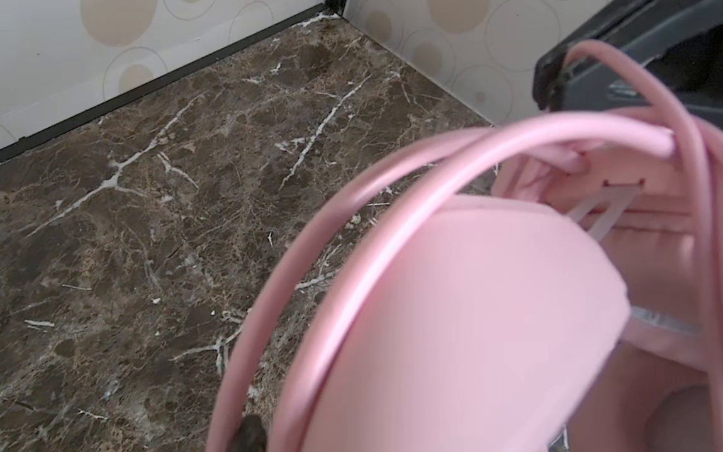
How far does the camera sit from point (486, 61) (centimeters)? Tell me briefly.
Roughly 72.6 centimeters from the viewpoint.
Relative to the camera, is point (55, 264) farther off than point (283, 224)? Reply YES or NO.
NO.
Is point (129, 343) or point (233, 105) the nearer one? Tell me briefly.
Pretty sure it's point (129, 343).
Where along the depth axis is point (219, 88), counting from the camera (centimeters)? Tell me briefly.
The camera is 56.3 centimeters from point (219, 88).
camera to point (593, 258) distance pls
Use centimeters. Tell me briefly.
It's roughly 8.3 centimeters from the lens.
